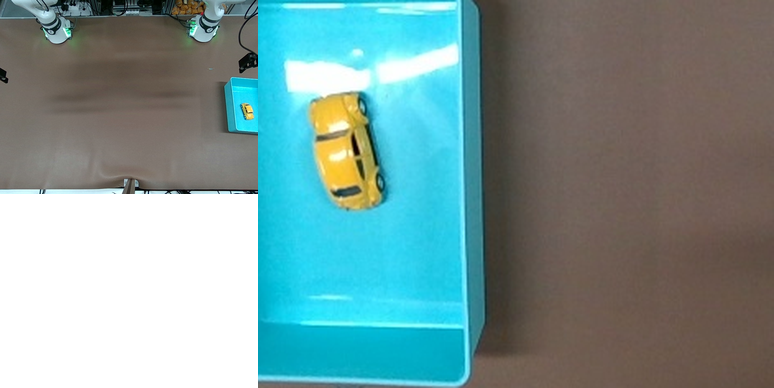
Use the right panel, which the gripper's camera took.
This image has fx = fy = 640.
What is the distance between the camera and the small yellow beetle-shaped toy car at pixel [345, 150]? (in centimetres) 56.9 cm
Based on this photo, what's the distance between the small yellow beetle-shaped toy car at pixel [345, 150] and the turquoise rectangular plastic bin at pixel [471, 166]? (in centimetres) 11.5 cm
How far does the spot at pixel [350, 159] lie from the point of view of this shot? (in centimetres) 57.0 cm
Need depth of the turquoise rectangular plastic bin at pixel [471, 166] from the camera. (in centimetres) 53.5 cm
